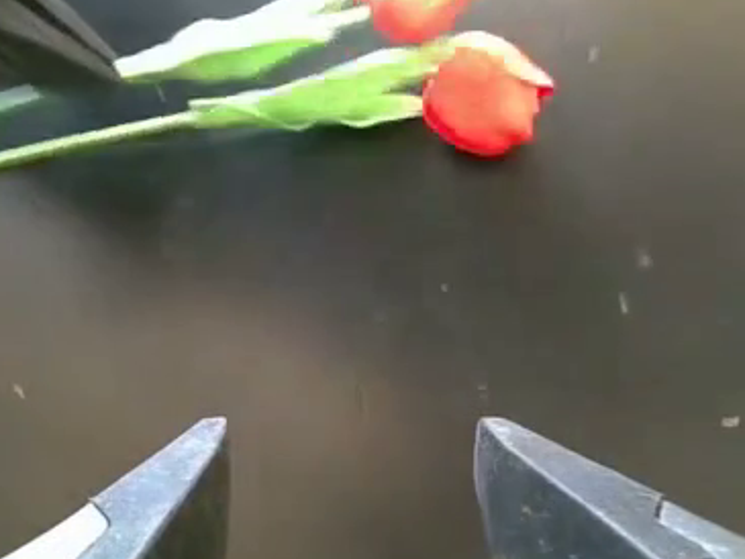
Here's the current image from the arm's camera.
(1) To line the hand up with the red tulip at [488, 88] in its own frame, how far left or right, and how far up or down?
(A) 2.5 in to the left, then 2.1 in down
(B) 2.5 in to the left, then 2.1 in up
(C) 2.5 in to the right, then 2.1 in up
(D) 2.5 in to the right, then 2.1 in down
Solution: C
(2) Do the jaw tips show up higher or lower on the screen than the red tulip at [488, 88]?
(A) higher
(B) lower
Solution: B
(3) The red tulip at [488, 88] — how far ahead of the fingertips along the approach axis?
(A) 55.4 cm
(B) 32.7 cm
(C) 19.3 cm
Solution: C
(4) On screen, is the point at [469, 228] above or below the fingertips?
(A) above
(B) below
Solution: A
